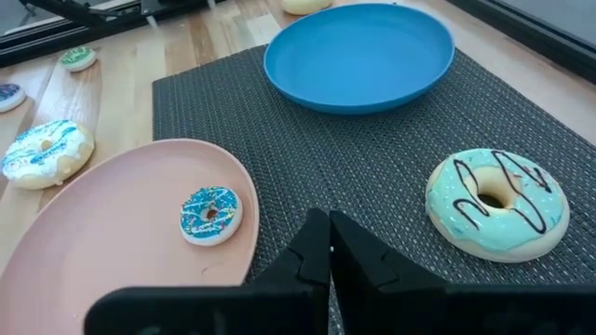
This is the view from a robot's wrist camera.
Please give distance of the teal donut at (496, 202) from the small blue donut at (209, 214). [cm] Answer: 20.7
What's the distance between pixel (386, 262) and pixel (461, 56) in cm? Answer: 34.9
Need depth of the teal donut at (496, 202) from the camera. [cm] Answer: 21.1
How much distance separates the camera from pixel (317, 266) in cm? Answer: 6.5
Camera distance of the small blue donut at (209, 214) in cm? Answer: 23.0
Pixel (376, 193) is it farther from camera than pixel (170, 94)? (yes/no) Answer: No
